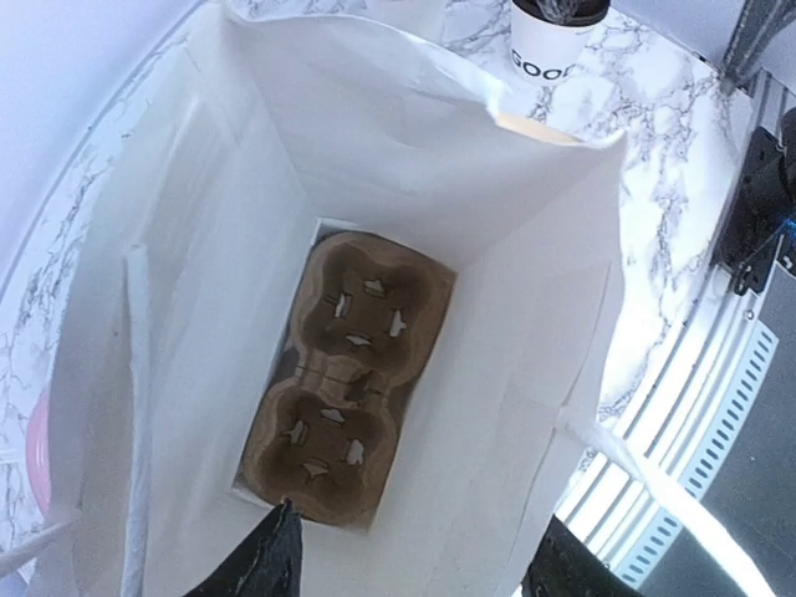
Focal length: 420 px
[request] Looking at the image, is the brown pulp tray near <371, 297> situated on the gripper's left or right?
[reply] left
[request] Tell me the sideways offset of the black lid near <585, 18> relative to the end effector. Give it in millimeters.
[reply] 139 mm to the right
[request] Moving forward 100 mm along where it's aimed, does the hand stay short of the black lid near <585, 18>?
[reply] yep
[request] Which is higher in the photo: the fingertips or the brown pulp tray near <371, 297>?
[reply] the brown pulp tray near <371, 297>
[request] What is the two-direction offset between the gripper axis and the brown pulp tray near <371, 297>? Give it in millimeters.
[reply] 25 mm to the left / 23 mm down
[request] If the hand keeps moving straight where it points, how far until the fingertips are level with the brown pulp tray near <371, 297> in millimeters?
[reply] 193 mm
